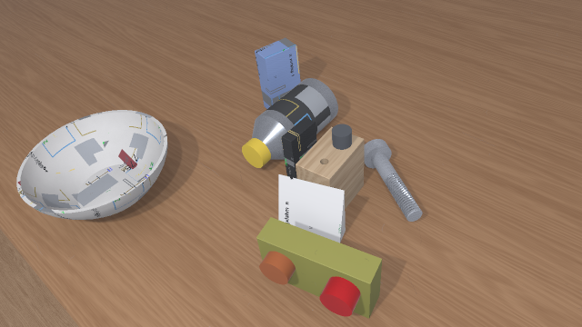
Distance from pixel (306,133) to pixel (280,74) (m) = 0.12
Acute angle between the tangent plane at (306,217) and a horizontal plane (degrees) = 74
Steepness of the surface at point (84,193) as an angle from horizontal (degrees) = 0
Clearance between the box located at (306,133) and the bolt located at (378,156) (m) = 0.04
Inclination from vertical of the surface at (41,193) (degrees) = 35
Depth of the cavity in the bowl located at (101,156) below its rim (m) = 0.05
